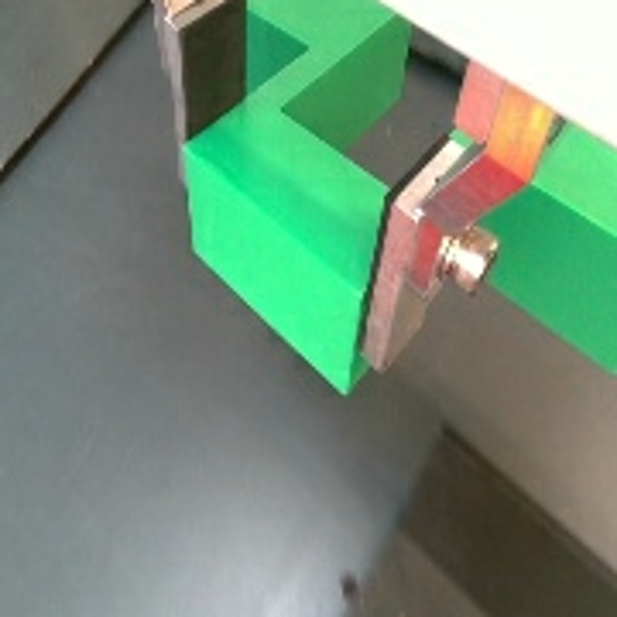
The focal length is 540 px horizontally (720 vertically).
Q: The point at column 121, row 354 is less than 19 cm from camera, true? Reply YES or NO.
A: NO
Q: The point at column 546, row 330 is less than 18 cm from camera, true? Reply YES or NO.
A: NO
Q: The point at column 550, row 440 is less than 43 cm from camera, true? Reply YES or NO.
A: YES
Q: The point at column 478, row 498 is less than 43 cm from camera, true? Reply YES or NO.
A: YES
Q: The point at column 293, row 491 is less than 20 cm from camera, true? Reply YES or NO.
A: NO
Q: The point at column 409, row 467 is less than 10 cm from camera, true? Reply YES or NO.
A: NO
